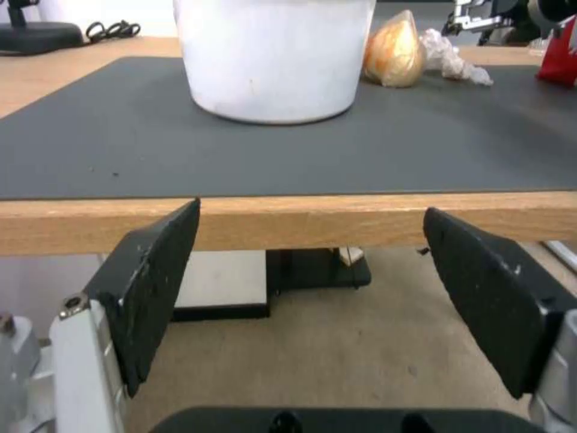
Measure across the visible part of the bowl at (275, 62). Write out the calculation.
Physical size ≈ 17.3 cm
Opposite edges: (183, 62), (362, 62)
Apparent size = 362 − 183 = 179 px
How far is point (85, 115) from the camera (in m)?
0.276
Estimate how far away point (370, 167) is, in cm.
21.7
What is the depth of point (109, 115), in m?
0.278
